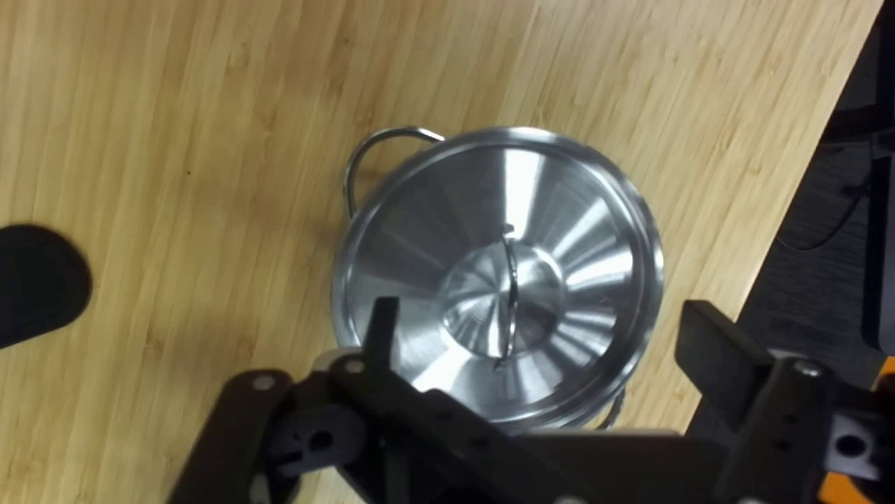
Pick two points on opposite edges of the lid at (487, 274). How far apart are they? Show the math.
Actual size ≈ 11.9 cm
Endpoints: (336, 257), (662, 295)
Size in the image = √((662 − 336)² + (295 − 257)²) = 328 px
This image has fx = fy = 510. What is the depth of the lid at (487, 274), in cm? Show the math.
Distance from the camera = focal length × actual size ÷ size in the image = 510 × 11.9 ÷ 328 = 18.5 cm
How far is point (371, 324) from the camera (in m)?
0.14
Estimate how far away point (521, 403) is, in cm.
19.2
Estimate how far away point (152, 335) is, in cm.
23.2
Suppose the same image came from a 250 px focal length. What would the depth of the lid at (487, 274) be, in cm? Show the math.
Distance from the camera = focal length × actual size ÷ size in the image = 250 × 11.9 ÷ 328 = 9.1 cm
